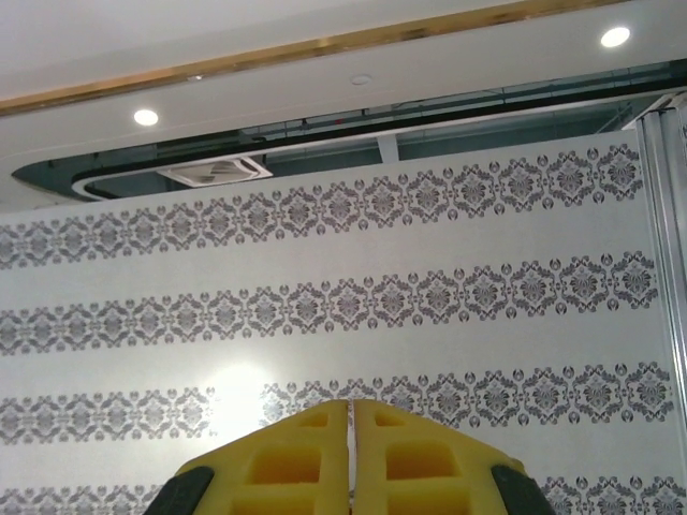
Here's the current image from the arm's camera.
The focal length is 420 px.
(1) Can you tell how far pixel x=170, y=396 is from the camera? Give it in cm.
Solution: 60.4 cm.
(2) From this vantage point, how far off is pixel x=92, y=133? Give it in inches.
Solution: 110.7 in.
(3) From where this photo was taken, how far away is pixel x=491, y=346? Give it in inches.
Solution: 21.2 in.
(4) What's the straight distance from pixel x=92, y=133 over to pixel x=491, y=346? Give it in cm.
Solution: 310.2 cm.
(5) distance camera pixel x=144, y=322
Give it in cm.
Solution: 61.7 cm.
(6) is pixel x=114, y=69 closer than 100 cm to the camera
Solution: No.
